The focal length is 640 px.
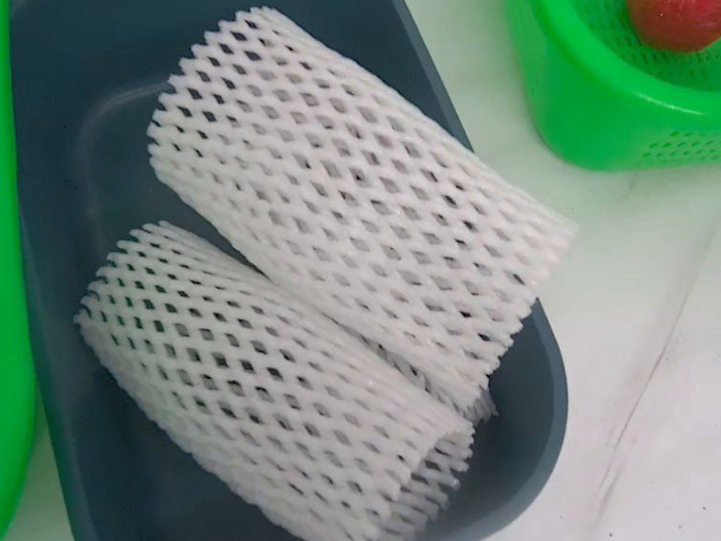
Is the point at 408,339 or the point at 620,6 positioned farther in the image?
the point at 620,6

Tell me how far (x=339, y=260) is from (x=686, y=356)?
0.193 metres

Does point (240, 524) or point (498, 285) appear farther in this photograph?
point (240, 524)

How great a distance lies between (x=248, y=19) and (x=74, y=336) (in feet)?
0.392

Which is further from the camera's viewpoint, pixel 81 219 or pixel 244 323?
pixel 81 219

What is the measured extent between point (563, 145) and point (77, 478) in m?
0.245

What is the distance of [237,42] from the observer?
222 mm

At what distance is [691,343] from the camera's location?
0.972 ft

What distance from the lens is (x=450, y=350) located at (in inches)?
7.68

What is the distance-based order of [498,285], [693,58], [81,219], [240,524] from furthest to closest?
1. [693,58]
2. [81,219]
3. [240,524]
4. [498,285]

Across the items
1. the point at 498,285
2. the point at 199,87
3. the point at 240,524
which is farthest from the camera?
the point at 240,524

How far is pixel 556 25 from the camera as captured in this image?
237 millimetres

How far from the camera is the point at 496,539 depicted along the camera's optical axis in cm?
25.5

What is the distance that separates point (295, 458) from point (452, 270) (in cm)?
7.1

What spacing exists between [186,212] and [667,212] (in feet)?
0.785

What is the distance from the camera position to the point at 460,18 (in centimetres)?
35.4

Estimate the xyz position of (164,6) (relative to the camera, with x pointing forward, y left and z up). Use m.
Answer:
(0.285, 0.082, 0.105)

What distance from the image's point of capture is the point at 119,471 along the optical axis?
230mm

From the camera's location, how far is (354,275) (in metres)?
0.199

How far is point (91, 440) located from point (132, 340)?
0.107ft

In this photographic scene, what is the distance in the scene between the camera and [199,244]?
0.801 feet

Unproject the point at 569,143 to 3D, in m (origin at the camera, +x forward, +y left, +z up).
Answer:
(0.305, -0.102, 0.057)

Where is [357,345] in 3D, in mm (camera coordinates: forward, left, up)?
(203, 0, -22)
